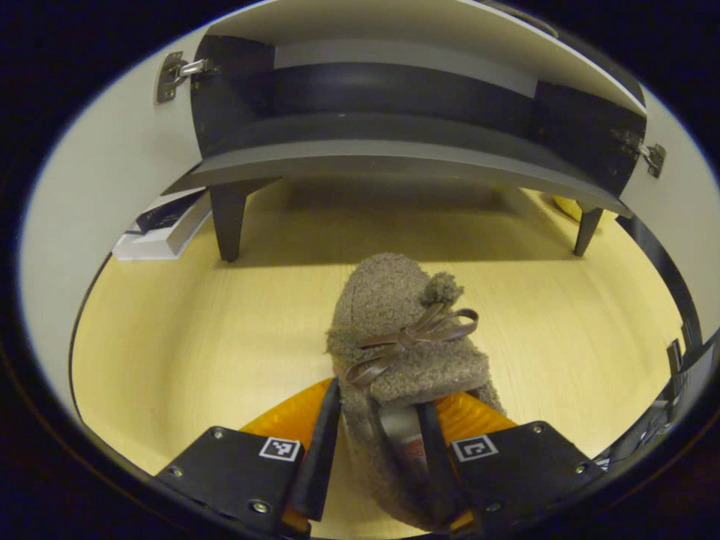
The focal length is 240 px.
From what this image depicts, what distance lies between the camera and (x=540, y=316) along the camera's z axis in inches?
7.38

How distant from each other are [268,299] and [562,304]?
0.310 metres

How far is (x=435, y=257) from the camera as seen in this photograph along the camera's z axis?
0.246 meters

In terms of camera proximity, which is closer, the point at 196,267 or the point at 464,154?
the point at 464,154

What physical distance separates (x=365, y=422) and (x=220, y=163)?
0.208 meters

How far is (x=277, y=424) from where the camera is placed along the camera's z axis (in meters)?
0.078

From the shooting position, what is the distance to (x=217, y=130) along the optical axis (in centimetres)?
16.0

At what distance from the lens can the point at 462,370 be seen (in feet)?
0.281

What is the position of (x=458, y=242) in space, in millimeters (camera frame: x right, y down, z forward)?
(115, -37, 262)

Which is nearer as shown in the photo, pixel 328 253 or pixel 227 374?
pixel 227 374

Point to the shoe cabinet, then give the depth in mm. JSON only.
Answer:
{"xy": [377, 158], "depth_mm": 141}

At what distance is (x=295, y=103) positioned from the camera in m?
0.302

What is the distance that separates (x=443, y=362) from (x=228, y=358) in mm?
167

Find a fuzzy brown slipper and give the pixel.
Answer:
(407, 331)

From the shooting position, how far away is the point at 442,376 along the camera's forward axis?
0.086 m

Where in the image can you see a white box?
(152,245)

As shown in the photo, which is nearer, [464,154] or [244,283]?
[464,154]

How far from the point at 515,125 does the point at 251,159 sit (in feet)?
1.569

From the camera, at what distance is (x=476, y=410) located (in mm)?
83

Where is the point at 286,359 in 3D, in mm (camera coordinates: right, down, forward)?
(-58, 79, 168)
